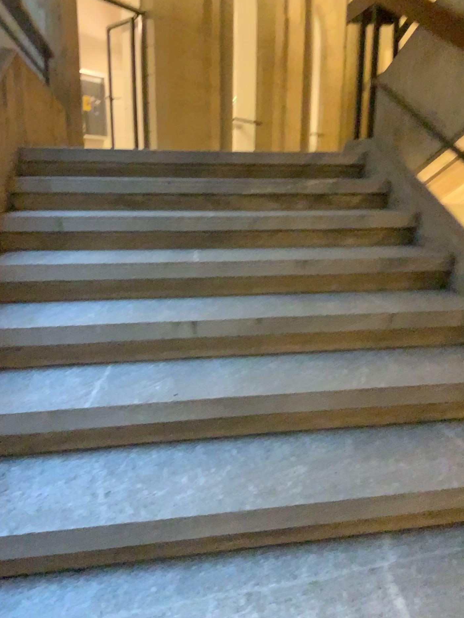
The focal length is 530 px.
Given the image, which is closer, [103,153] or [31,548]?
[31,548]

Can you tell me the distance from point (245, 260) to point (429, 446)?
3.24ft

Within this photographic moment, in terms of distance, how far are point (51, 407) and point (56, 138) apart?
2.07 m

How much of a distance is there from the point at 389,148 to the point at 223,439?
2118mm

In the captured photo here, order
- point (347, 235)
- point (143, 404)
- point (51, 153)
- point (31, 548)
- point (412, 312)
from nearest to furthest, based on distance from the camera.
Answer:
point (31, 548)
point (143, 404)
point (412, 312)
point (347, 235)
point (51, 153)

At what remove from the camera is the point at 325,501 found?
52.6 inches

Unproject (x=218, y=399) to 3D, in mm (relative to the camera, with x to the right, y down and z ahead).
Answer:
(-41, 268, 1563)

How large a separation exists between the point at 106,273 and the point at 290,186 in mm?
1163

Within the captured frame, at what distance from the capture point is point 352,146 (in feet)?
10.1

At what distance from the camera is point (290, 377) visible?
1679 mm

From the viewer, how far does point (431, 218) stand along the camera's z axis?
2471 mm

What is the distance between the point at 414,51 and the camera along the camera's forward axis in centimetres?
298

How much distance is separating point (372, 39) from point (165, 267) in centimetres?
231

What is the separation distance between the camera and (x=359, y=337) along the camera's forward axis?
1.97 metres

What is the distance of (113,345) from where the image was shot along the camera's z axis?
1.84 m

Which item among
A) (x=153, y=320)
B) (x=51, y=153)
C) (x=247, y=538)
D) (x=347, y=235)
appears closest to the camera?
(x=247, y=538)

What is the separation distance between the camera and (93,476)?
4.57 feet

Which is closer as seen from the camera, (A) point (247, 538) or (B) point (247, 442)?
(A) point (247, 538)

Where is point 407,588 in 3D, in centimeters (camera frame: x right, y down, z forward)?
(40, 65, 123)

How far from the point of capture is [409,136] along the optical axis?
2.97 m

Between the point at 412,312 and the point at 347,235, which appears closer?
the point at 412,312

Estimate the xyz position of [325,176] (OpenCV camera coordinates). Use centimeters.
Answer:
(51, -73, 291)

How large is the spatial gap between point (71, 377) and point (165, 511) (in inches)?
23.1
